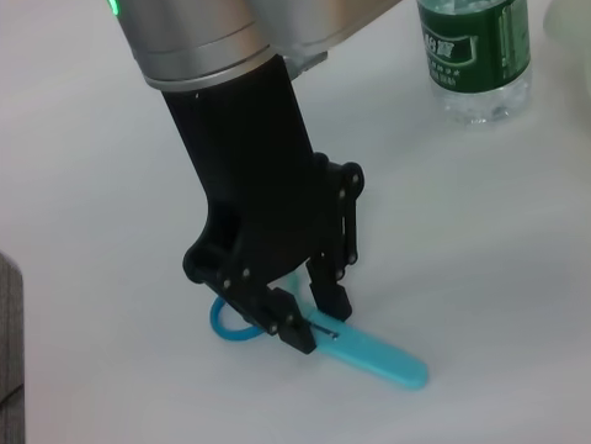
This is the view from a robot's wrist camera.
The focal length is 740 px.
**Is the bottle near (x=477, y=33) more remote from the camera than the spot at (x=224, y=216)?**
Yes.

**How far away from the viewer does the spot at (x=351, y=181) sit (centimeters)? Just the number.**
33.8

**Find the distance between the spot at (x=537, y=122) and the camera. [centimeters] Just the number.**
43.1

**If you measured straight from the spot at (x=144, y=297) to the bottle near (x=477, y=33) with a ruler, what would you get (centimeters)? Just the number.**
23.2

